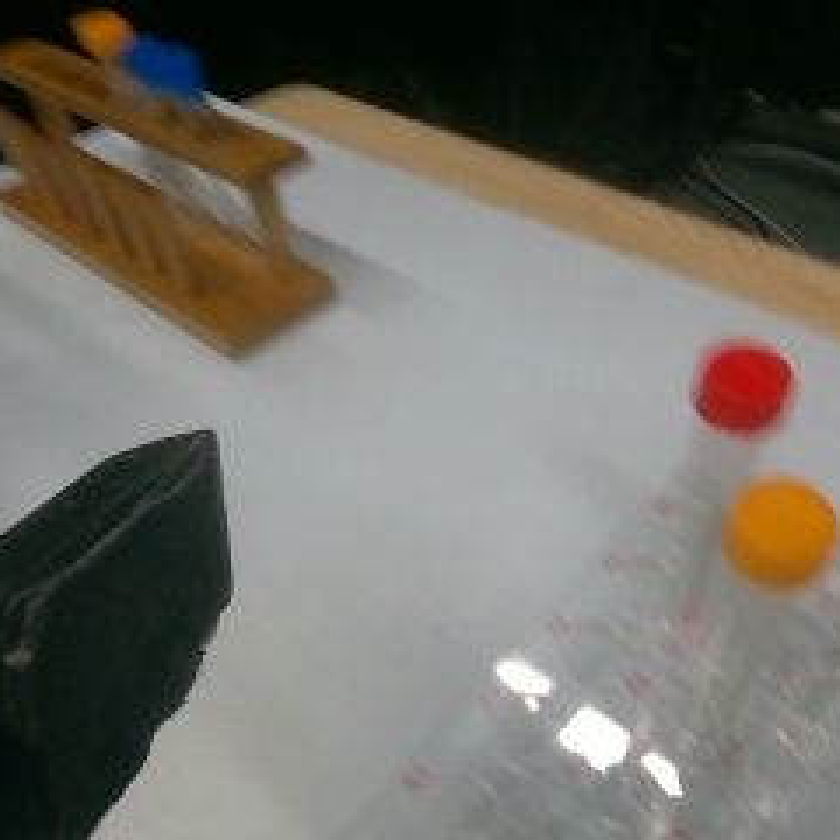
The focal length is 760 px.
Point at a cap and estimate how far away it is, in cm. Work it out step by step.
Position in the image: (782, 540)
Endpoints: (726, 533), (838, 533)
Span in pixels = 838 − 726 = 112 px
True span ≈ 2.1 cm
Distance from the camera = focal length × true span / span in pixels = 760 × 2.1 / 112 = 14.2 cm
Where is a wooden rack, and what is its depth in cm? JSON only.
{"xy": [218, 274], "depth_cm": 39.7}
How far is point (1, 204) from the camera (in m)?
0.460
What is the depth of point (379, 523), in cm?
29.8
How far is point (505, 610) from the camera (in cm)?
27.1
